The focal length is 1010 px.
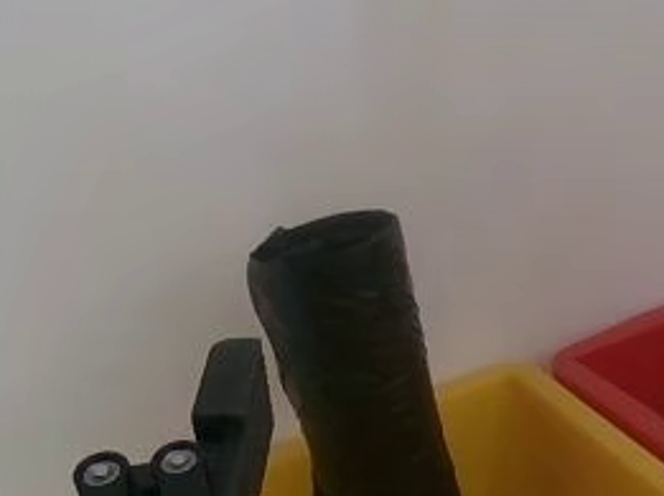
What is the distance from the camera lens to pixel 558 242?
40.9cm

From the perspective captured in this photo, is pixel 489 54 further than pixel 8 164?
Yes

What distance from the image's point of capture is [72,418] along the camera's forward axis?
35.7 cm

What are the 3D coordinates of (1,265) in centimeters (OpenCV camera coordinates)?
(-10.5, 0.6, 33.6)

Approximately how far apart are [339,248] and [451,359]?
11.3 cm

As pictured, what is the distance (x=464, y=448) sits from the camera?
0.41 metres

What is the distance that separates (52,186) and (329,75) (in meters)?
0.10

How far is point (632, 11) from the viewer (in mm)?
402

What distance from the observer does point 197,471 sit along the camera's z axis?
0.508 feet

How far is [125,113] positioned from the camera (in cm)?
34.2

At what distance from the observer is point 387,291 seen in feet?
1.01

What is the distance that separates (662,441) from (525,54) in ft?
0.52

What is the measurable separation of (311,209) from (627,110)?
0.470ft

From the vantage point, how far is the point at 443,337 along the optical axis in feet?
1.30

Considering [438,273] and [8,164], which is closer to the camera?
[8,164]

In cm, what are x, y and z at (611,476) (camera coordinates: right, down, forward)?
(10.0, 8.2, 34.7)

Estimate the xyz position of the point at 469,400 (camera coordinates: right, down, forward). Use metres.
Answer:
(0.056, 0.062, 0.402)

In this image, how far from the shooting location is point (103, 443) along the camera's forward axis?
36.3 cm

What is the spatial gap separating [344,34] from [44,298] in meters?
0.14

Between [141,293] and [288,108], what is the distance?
0.271 ft

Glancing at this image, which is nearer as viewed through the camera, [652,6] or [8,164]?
[8,164]
